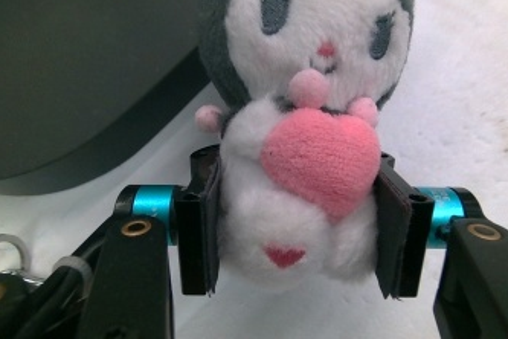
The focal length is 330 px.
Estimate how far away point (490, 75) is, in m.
0.156
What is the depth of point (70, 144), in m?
0.154
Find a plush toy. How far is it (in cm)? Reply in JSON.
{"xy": [307, 31], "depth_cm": 6.6}
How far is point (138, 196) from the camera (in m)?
0.082
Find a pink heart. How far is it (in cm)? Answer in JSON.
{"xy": [319, 151], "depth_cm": 6.0}
